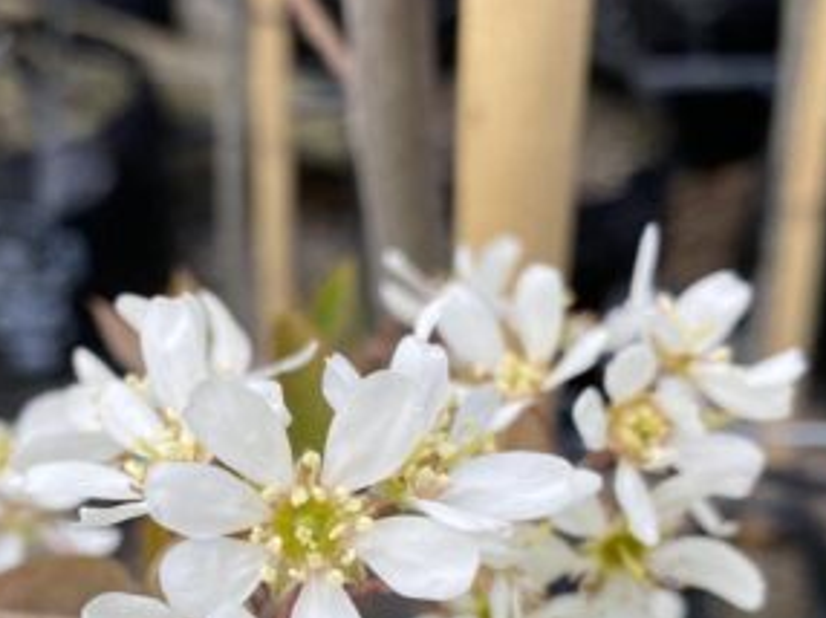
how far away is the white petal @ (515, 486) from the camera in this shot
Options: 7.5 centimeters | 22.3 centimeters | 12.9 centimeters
22.3 centimeters
